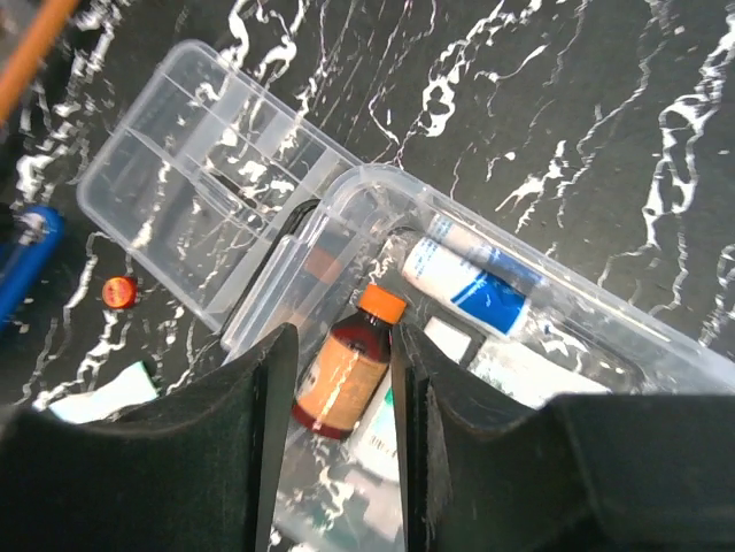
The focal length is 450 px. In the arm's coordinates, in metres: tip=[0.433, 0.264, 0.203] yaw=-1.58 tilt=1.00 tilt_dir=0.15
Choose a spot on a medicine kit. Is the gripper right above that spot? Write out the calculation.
Medicine kit: pixel (264, 224)
Where the gripper would land: (409, 329)
Gap right in the picture: about -0.108 m
Gap up in the picture: about 0.077 m
Picture right, in the arm's axes = (cos(yaw), sin(yaw)) = (cos(-1.58), sin(-1.58)) = (-0.009, -1.000)
Picture up, in the arm's axes = (-sin(yaw), cos(yaw)) = (1.000, -0.009)
Move = gap right * picture right + gap up * picture up = -0.108 * (-0.009, -1.000) + 0.077 * (1.000, -0.009) = (0.078, 0.107) m
Goal = tip + move = (0.433, 0.264) + (0.078, 0.107) = (0.511, 0.371) m
Length of the move = sqrt(0.078^2 + 0.107^2) = 0.132 m
Lined up (within 0.02 m)? 0.132 >= 0.02, so no
